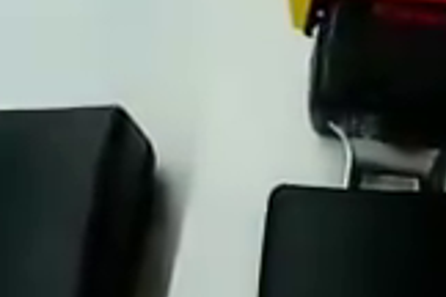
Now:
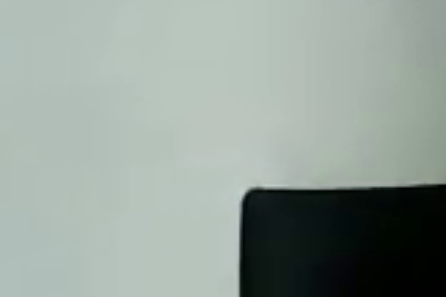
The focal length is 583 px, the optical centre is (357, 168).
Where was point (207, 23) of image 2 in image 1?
[57, 7]
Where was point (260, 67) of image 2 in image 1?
[78, 40]
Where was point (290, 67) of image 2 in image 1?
[98, 41]
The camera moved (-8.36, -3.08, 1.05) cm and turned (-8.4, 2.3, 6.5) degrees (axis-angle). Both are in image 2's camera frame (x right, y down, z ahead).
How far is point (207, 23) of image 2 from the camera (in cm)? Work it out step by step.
Same point in image 1: (57, 7)
Lens distortion: too large to triangulate
Depth ≈ 16.8 cm
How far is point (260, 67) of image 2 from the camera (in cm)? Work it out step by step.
Same point in image 1: (78, 40)
Lens distortion: too large to triangulate
Depth ≈ 16.2 cm
